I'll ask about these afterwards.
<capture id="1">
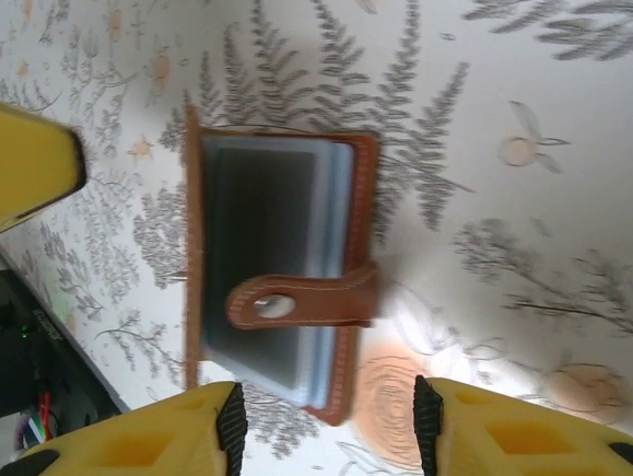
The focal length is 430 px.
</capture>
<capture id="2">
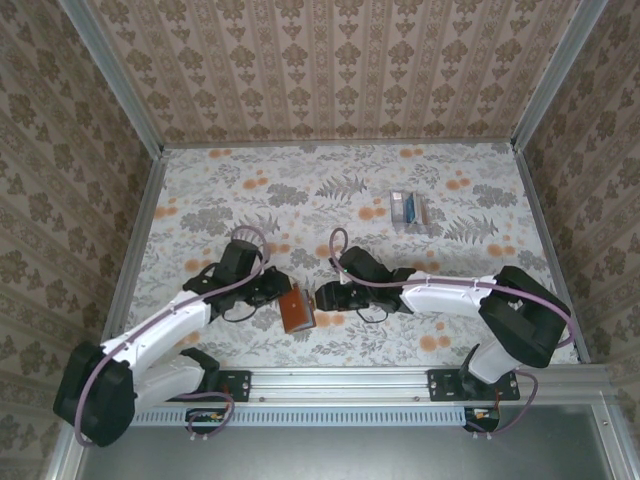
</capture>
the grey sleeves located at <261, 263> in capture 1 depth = 16.3 centimetres
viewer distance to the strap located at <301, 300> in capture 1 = 11.9 centimetres
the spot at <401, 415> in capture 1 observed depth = 14.2 centimetres
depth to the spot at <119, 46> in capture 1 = 24.4 centimetres
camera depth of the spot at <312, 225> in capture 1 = 14.8 centimetres
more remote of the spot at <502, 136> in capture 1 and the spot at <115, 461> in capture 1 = the spot at <502, 136> in capture 1
